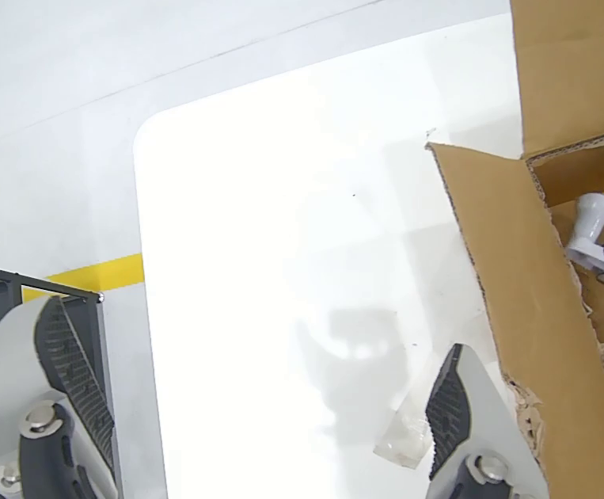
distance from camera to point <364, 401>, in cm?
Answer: 42.3 cm
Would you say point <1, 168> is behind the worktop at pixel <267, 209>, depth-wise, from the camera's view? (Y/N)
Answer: Y
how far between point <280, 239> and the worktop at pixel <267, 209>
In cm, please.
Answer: 4.4 cm
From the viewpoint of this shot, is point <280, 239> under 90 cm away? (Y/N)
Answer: Y
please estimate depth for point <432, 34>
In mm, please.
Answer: 536 mm
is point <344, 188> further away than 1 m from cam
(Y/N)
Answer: N
